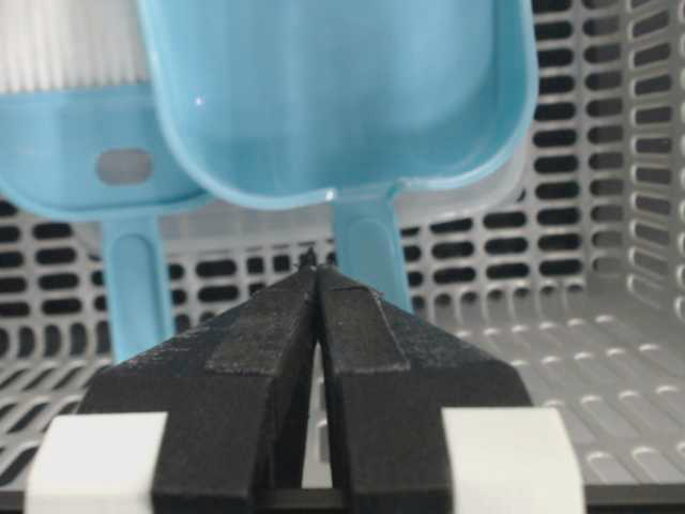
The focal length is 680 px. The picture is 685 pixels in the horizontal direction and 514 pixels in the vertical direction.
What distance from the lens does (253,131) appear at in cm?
28.8

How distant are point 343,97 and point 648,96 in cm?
15.0

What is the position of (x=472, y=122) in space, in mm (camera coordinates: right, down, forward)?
(61, -55, 289)

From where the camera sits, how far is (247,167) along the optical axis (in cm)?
28.3

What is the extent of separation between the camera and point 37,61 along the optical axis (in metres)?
0.281

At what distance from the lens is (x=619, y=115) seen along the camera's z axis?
0.351 m

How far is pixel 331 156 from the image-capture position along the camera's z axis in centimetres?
29.1

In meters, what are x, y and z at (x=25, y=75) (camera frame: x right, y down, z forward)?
(-0.126, -0.073, 0.281)

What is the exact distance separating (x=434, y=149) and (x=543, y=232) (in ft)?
0.374

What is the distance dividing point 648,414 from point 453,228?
5.49 inches

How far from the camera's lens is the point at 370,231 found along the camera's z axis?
0.882ft

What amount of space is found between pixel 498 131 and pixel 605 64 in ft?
0.366

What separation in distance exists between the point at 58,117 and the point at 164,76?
0.181 feet

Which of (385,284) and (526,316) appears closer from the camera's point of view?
(385,284)

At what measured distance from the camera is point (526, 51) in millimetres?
272

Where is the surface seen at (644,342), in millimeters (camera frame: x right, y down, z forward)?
(151, 43, 326)

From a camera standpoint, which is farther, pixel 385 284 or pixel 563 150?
pixel 563 150

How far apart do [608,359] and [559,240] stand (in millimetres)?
81

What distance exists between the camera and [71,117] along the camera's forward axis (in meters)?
0.281

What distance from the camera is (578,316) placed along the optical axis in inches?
14.20
